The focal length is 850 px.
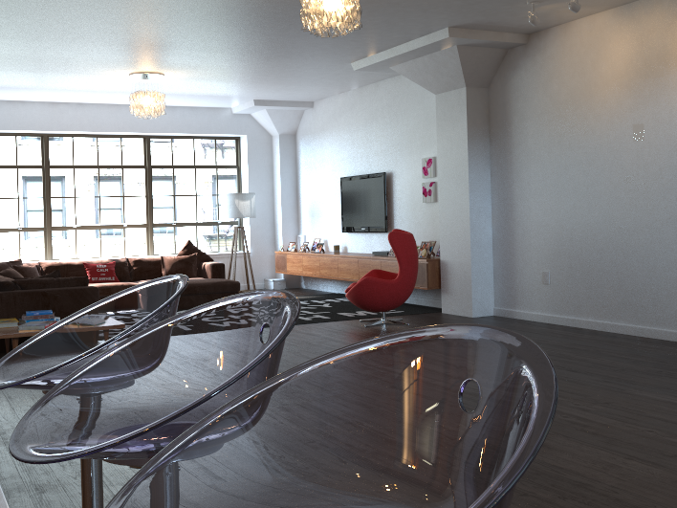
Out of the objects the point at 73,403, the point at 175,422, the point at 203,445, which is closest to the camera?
the point at 203,445

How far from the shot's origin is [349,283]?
12569mm

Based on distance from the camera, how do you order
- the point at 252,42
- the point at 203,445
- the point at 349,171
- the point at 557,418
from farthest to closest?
the point at 349,171
the point at 252,42
the point at 557,418
the point at 203,445

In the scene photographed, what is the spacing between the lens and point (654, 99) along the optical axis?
7345mm

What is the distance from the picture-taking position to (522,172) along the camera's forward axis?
8.96 meters

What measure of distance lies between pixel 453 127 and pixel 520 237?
4.87ft

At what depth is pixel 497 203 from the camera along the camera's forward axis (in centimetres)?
936

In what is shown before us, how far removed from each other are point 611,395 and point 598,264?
9.89 ft

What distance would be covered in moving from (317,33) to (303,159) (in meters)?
7.83

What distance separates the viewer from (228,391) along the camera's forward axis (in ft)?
4.16

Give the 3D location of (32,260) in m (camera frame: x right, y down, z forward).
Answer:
(-4.62, 0.10, 12.82)

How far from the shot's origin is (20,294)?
7889 millimetres

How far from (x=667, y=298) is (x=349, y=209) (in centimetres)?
573

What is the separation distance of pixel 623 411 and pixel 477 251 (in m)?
4.66

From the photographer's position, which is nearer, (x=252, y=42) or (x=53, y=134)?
(x=252, y=42)

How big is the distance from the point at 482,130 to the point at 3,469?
6642 millimetres

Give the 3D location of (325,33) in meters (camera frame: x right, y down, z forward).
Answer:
(-0.09, -1.60, 6.08)

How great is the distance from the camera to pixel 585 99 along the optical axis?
26.5 feet

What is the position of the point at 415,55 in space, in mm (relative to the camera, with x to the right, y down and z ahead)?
(848, -2182, 9271)

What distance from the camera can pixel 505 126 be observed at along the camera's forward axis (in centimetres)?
917

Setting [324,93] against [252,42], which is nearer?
[252,42]

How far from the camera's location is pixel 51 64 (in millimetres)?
9612
